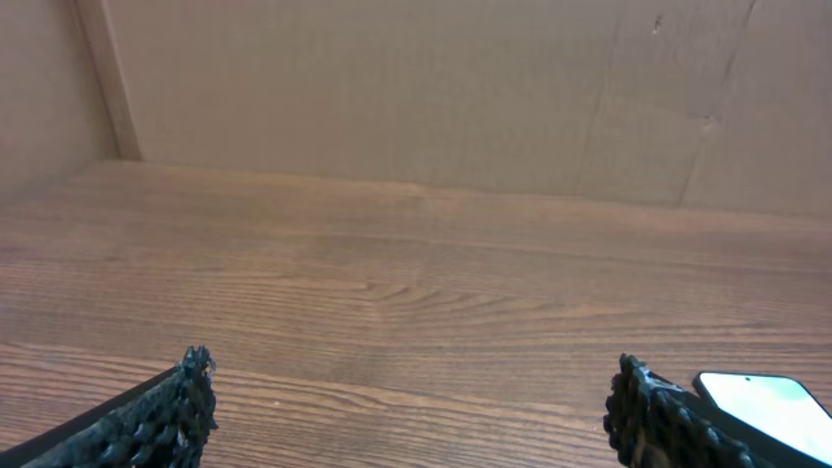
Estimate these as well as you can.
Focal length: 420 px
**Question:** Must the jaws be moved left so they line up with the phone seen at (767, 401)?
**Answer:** no

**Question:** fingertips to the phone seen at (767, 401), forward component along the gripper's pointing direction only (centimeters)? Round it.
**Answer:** 14

